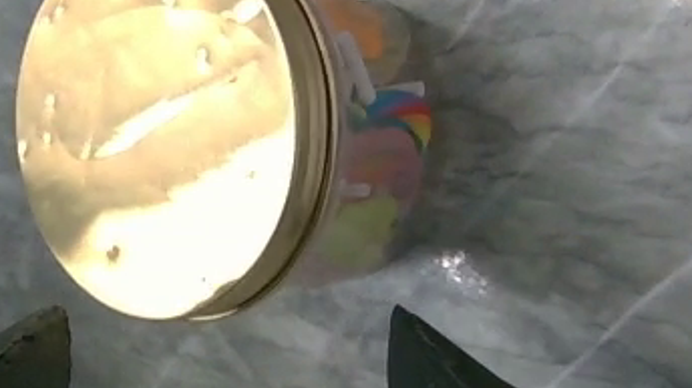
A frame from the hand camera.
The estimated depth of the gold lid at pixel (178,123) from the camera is 6.2 inches.
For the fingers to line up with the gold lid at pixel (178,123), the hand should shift 0.4 inches to the left.
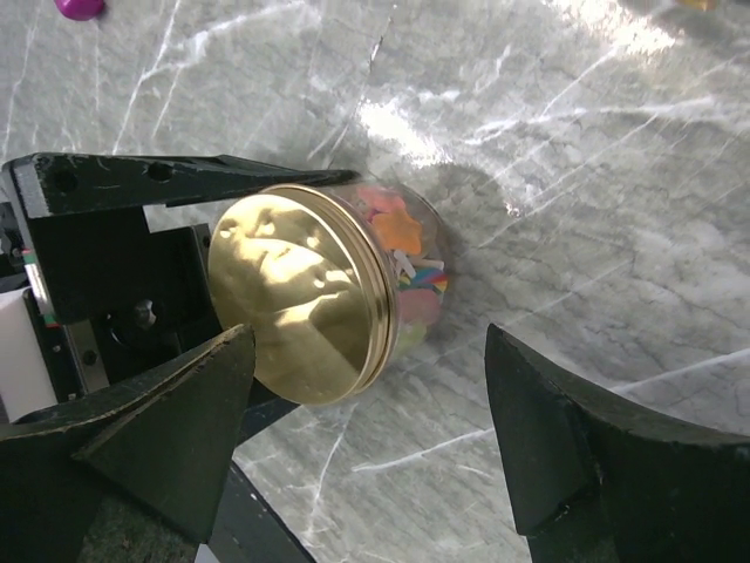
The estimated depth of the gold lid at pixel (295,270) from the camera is 6.3 inches.
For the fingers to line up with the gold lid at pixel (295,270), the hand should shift 1.0 inches to the left.
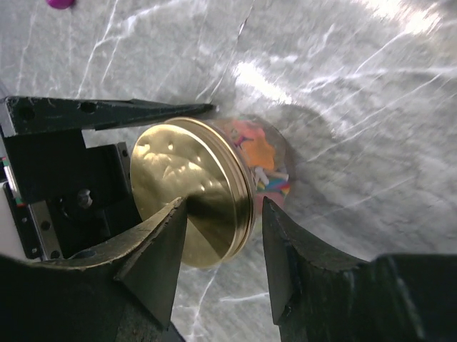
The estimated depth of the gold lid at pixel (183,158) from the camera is 5.5 inches.
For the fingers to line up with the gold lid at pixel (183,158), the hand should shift 0.8 inches to the left.
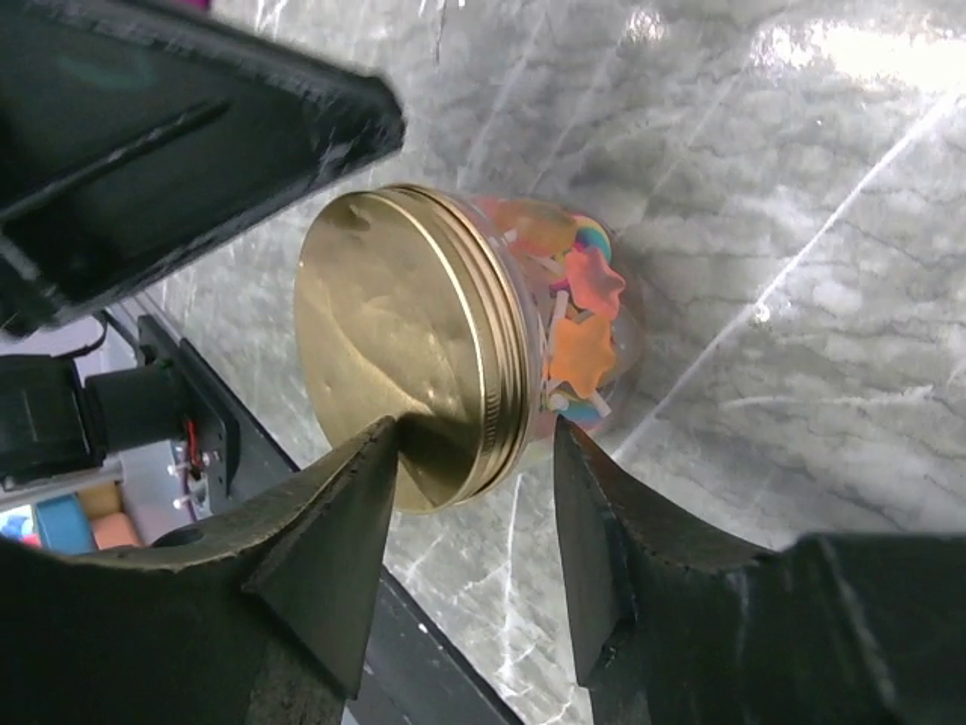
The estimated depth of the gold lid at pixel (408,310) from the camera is 5.2 inches.
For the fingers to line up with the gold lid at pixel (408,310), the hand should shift 0.6 inches to the left.
